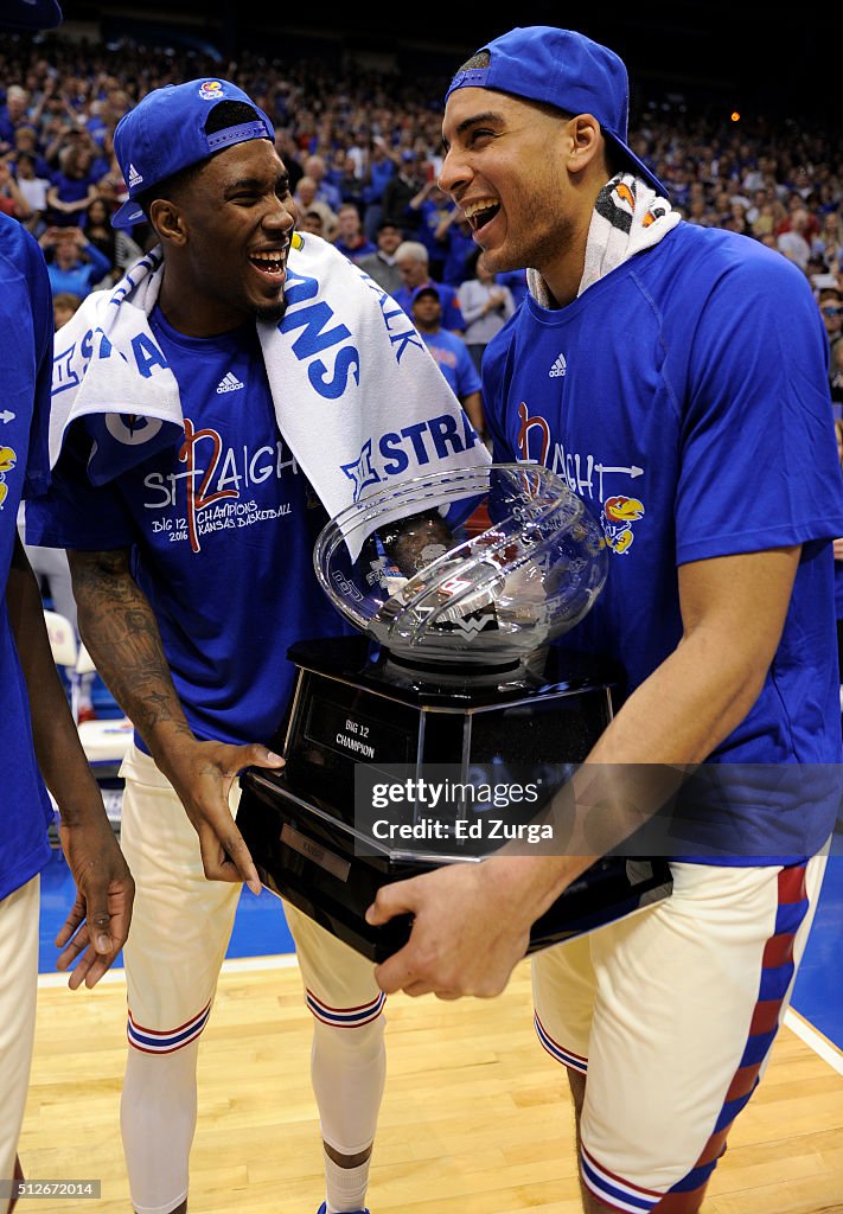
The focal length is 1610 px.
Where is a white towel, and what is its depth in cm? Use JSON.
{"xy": [308, 372], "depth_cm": 180.8}
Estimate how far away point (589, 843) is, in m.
1.466
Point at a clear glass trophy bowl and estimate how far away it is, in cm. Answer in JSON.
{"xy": [464, 566], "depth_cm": 154.1}
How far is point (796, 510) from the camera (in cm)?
145.8
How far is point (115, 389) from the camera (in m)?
1.768
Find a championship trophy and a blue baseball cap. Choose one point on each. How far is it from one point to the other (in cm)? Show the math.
Championship trophy: pixel (441, 704), depth ≈ 145.0 cm
Blue baseball cap: pixel (561, 80), depth ≈ 159.2 cm
Offset in the image plane ≈ 62.0 cm
Depth offset = 159.2 − 145.0 = 14.2 cm
Straight-line distance = √(offset in the image plane² + depth offset²) = √(62.0² + 14.2²) = 63.6 cm
